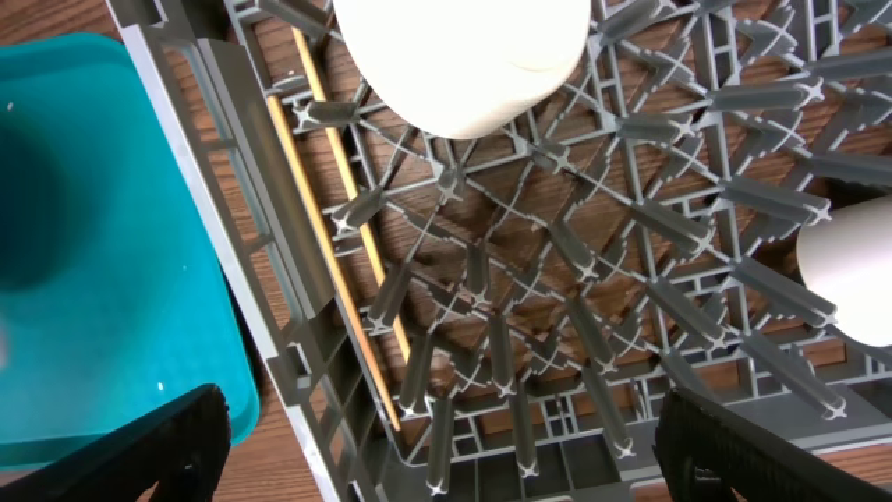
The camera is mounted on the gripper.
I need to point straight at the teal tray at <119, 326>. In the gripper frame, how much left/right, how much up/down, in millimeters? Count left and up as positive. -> [251, -127]
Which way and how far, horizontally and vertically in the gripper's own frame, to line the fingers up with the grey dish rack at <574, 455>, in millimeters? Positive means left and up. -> [-92, -193]
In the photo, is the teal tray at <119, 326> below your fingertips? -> no
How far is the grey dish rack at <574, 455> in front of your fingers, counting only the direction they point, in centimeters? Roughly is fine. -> 16
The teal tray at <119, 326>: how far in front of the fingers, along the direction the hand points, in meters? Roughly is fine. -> 0.22
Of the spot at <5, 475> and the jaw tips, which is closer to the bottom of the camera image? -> the spot at <5, 475>
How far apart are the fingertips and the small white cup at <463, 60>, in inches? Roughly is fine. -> 5
